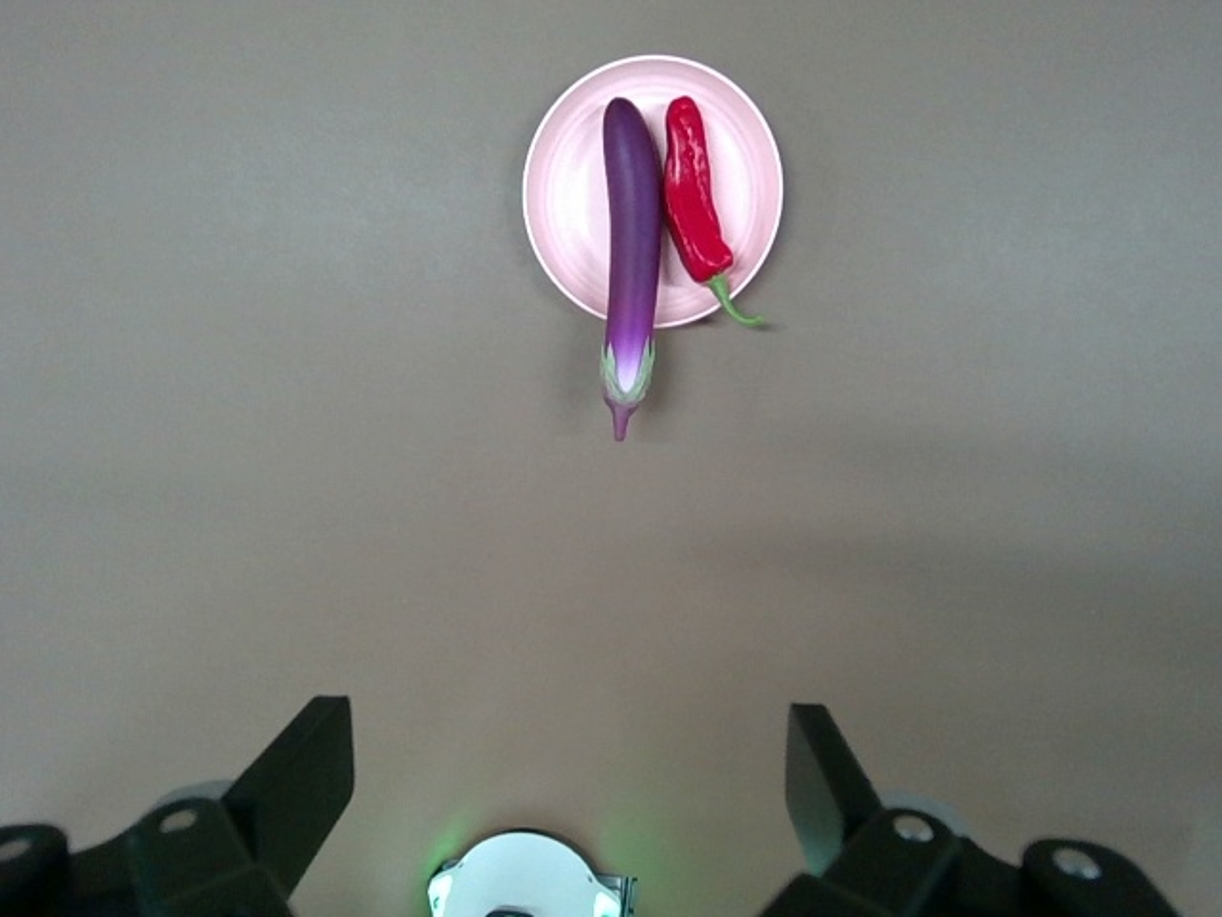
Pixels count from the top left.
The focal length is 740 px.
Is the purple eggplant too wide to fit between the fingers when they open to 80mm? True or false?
false
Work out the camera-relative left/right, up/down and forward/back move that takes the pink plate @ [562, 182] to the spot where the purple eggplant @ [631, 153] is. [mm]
right: 53 / up: 4 / back: 44
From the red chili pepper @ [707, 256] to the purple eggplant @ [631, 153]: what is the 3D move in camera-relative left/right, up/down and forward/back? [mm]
left: 58 / up: 70 / back: 20
